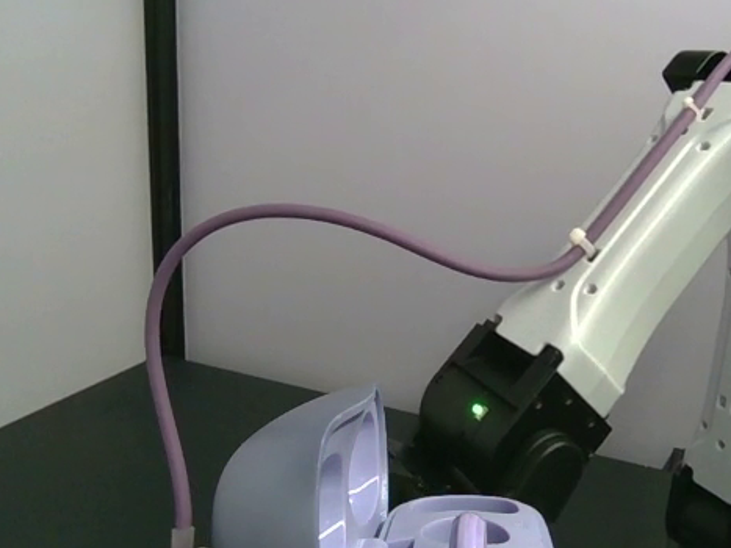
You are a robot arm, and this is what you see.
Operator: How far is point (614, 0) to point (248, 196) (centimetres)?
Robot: My estimate is 51.6 centimetres.
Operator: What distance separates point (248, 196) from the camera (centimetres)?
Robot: 93.3 centimetres.
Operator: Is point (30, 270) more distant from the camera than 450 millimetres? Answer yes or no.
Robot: yes
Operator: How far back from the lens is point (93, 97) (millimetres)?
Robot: The camera is 867 millimetres from point (93, 97).
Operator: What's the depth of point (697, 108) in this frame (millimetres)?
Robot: Approximately 329 millimetres.
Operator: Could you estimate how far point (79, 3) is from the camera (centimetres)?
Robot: It's 82.4 centimetres away.
